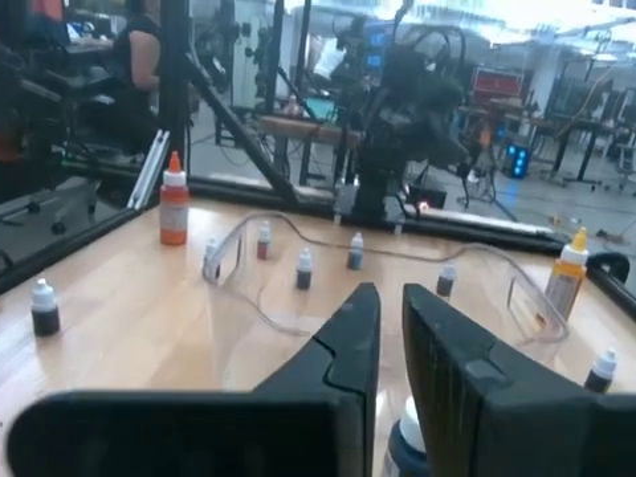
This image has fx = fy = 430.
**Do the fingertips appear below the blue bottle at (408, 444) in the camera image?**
No.

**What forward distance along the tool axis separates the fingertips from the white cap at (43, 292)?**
Around 221 mm.

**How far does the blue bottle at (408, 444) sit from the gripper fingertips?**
Around 132 mm.

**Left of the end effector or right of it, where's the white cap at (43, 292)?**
Left.

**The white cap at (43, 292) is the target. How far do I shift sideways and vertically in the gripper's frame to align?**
Left by 261 mm; down by 111 mm.

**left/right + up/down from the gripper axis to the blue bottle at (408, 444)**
Right by 21 mm; down by 112 mm.

